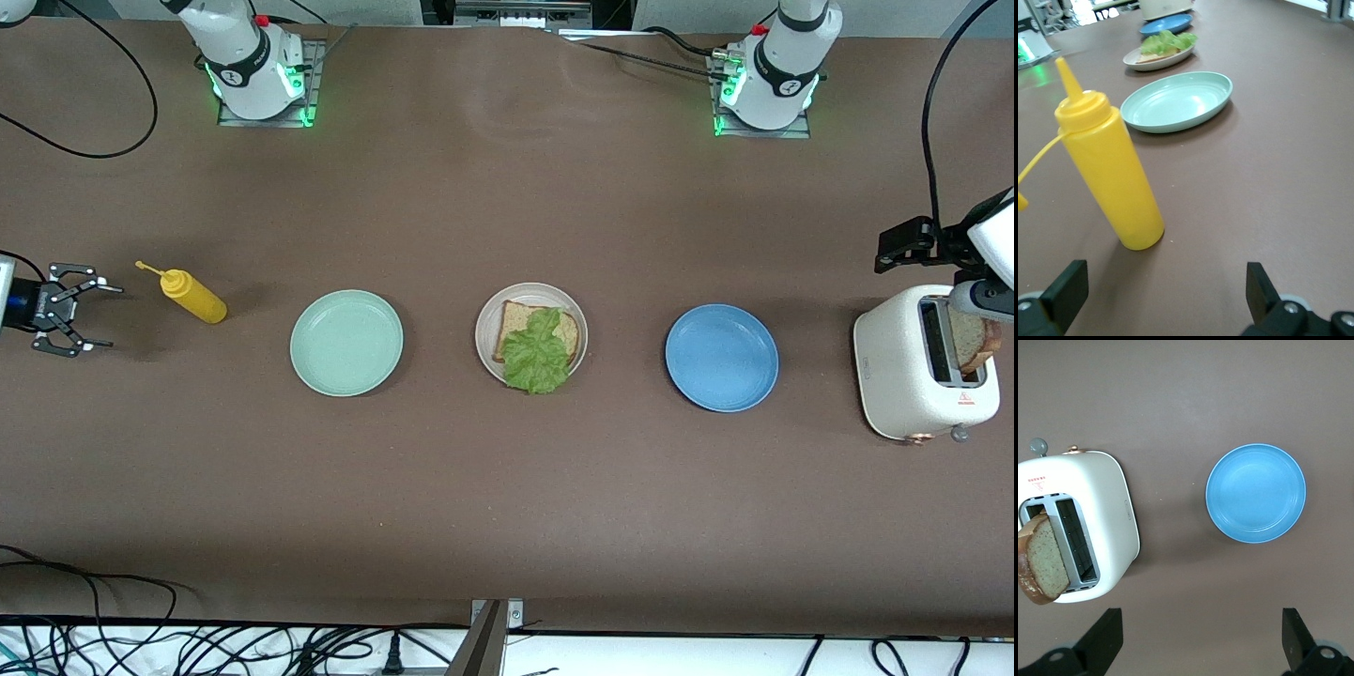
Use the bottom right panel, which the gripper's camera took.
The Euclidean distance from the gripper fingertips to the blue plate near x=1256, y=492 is 40.6cm.
